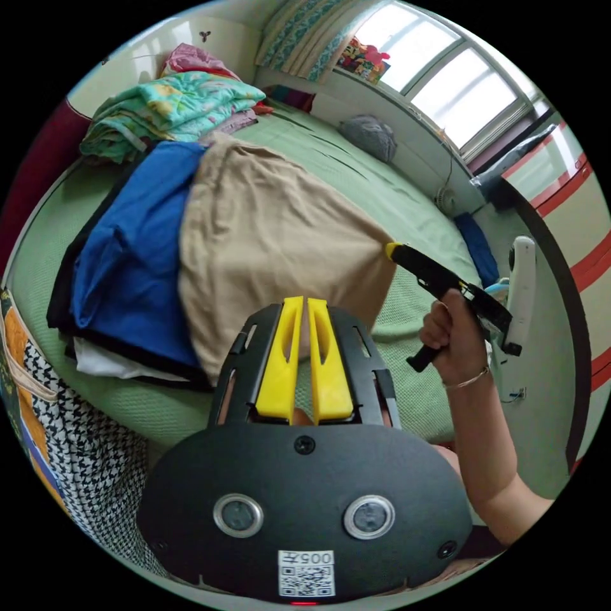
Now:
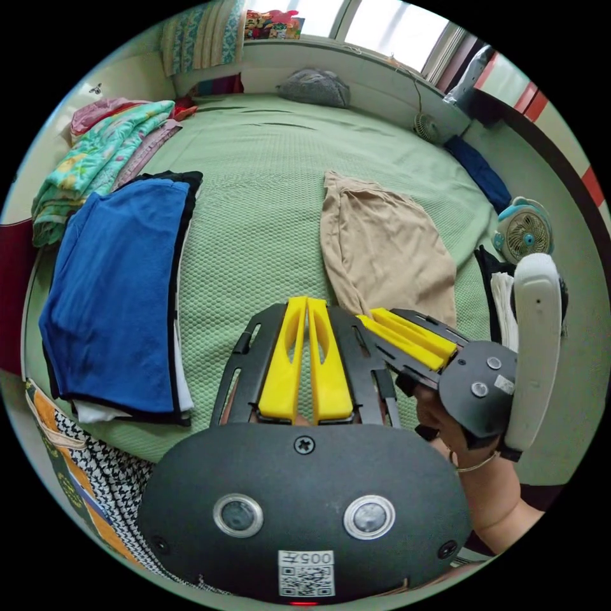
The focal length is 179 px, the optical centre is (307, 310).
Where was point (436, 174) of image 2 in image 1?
[444, 245]
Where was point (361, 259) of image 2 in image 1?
[393, 296]
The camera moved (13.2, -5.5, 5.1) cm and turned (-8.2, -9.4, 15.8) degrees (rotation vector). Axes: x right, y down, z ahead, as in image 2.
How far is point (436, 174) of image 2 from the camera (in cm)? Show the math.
Match in image 1: (444, 245)
Lens distortion: too large to triangulate
Depth ≈ 48.9 cm
